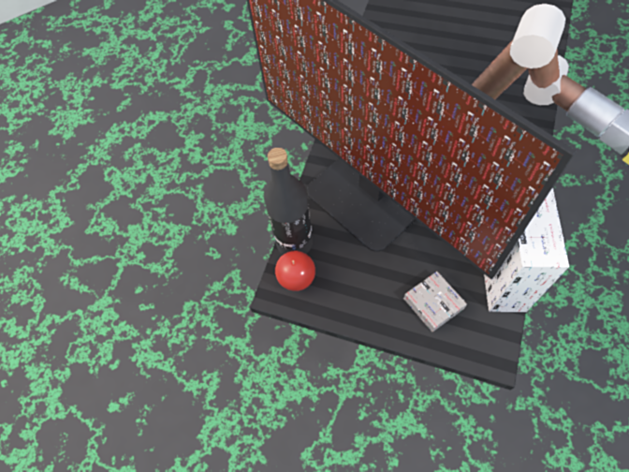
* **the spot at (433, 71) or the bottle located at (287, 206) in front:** the spot at (433, 71)
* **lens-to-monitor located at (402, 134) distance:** 33 inches
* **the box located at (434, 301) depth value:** 38 inches
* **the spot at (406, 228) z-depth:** 42 inches
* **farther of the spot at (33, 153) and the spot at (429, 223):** the spot at (33, 153)
